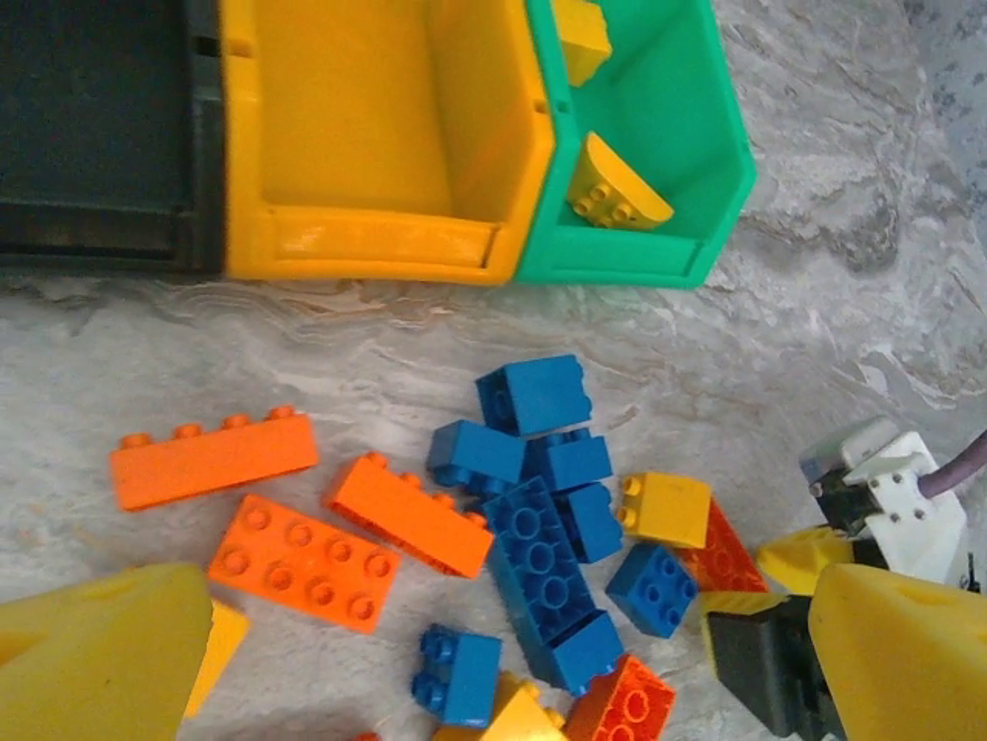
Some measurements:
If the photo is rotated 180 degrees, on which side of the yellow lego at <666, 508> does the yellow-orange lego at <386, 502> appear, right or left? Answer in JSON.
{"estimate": "right"}
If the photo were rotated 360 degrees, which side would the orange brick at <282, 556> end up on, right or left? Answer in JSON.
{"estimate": "left"}
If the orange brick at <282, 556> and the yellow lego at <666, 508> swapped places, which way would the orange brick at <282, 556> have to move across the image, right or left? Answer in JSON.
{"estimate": "right"}
